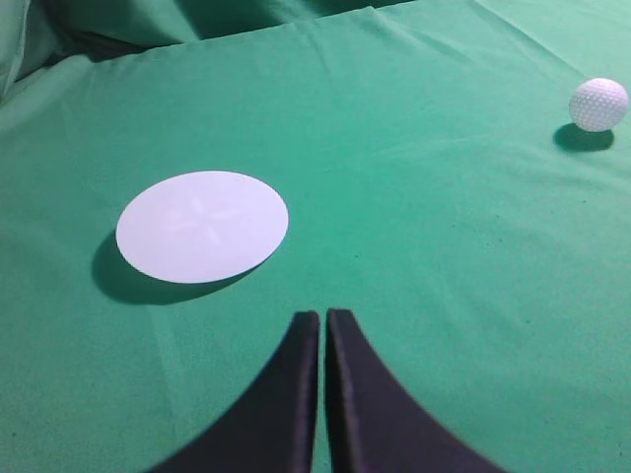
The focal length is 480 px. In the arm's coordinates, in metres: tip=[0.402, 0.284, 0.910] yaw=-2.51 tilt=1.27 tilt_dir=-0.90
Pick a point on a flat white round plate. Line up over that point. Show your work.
Flat white round plate: at (201, 226)
Going straight down, the gripper lands: below the picture
Offset right in the picture ≈ -0.097 m
Offset up in the picture ≈ 0.190 m
Picture right, in the arm's axes = (cos(yaw), sin(yaw)) = (cos(-2.51), sin(-2.51)) = (-0.807, -0.590)
Picture up, in the arm's axes = (-sin(yaw), cos(yaw)) = (0.590, -0.807)
Move = offset right × picture right + offset up × picture up = -0.097 × (-0.807, -0.590) + 0.190 × (0.590, -0.807) = (0.190, -0.096) m
Target = tip + move = (0.402, 0.284) + (0.190, -0.096) = (0.592, 0.188) m
Length of the move = √(0.190² + (-0.096)²) = 0.213 m
Lined up already (within 0.02 m)? 0.213 ≥ 0.02, so no
